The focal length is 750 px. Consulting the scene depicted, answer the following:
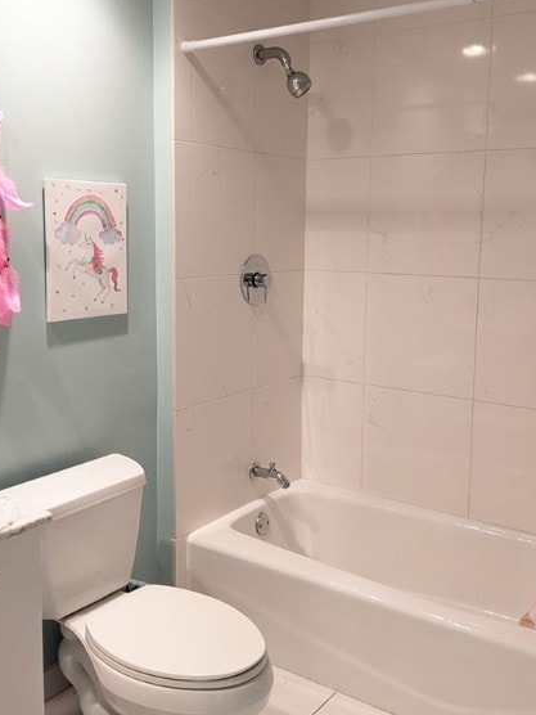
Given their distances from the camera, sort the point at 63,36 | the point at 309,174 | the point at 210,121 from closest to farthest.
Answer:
the point at 63,36 < the point at 210,121 < the point at 309,174

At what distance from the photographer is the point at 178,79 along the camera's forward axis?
7.56ft

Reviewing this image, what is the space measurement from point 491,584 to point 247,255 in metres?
1.43

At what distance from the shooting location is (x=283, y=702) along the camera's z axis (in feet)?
7.66

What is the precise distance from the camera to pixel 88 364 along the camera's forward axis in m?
2.25

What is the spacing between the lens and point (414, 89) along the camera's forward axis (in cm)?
266

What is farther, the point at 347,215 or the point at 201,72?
the point at 347,215

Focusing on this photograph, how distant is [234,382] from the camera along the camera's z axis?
2688mm

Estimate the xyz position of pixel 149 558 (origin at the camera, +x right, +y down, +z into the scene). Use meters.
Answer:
(-0.39, 0.67, 2.54)

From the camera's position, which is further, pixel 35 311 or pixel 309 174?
pixel 309 174

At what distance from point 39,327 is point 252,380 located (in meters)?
0.91

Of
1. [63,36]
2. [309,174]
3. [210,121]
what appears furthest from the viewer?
[309,174]

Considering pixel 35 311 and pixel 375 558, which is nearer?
pixel 35 311

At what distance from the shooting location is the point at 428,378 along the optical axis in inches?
109

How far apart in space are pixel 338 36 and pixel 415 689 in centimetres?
224

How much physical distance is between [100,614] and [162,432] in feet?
2.20

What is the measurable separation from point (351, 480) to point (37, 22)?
1.97 m

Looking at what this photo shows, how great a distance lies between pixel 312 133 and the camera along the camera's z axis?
2.92m

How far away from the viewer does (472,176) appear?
2574 millimetres

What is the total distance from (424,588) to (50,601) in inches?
54.1

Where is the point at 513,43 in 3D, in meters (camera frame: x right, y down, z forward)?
(0.81, -1.03, 2.42)

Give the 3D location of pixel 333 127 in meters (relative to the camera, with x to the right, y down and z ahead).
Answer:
(0.25, -0.89, 2.87)

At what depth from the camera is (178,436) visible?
8.15 ft
